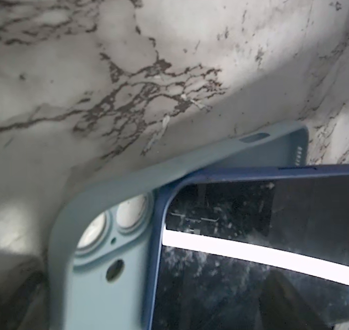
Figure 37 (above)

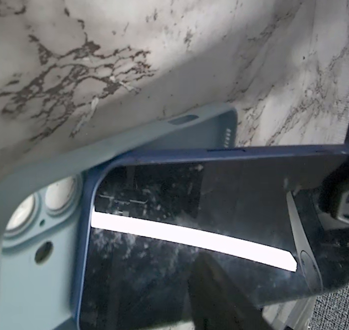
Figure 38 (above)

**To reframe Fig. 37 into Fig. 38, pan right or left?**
right

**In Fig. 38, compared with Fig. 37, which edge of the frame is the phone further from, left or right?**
right

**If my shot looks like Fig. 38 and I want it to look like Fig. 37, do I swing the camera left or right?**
left

